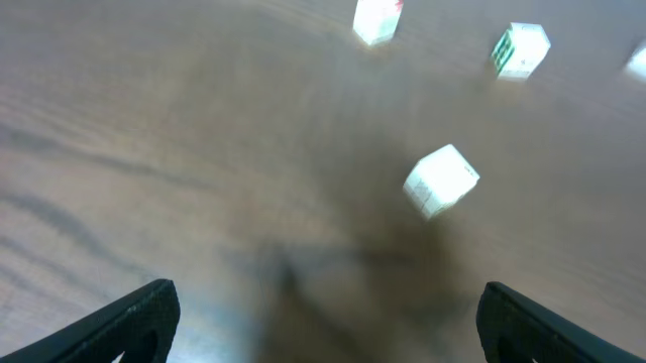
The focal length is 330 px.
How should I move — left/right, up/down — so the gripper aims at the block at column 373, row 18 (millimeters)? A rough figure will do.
right 43 millimeters, then up 75 millimeters

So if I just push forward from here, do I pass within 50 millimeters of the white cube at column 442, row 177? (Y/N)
N

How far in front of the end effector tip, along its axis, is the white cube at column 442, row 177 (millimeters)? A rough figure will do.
122 millimeters

